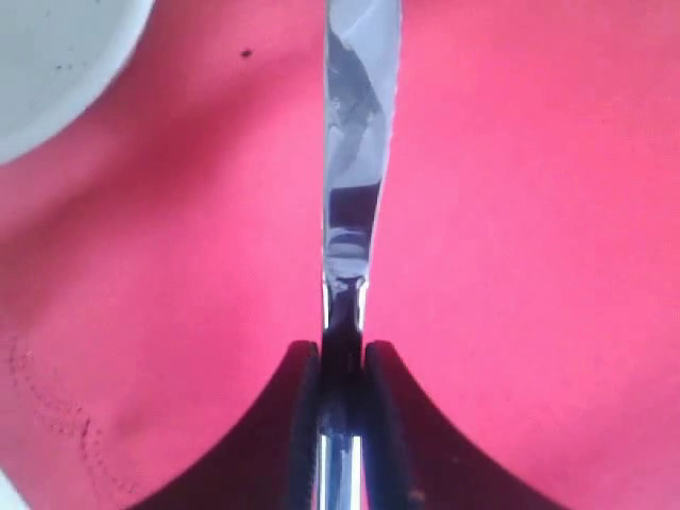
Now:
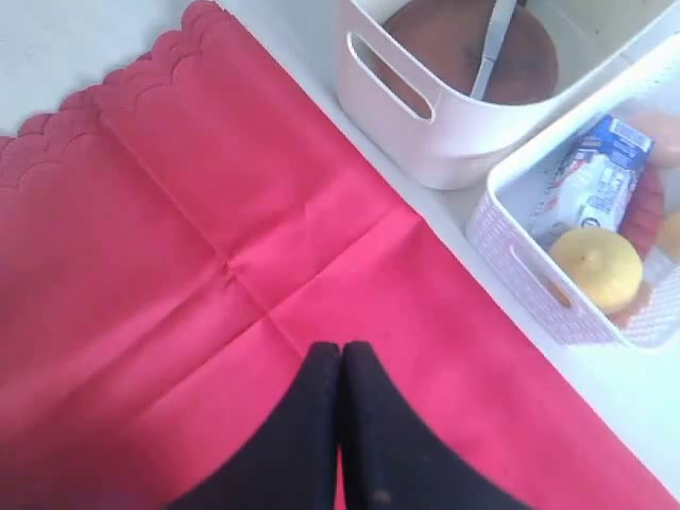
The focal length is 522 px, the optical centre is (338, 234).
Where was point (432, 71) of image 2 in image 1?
out of view
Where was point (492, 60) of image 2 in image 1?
out of view
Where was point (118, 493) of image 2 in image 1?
out of view
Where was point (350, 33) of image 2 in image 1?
out of view
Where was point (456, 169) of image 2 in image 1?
out of view
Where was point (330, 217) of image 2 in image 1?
out of view
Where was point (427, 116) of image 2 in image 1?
out of view
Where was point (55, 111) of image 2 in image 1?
out of view
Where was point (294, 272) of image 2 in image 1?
out of view
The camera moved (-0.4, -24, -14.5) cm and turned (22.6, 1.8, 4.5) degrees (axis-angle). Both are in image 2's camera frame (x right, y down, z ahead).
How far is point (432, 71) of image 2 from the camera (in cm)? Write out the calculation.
In image 1: out of view, so can't triangulate
Depth by eye ~ 44.1 cm
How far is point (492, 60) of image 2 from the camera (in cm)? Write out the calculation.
In image 1: out of view, so can't triangulate
Depth by eye ~ 44.4 cm
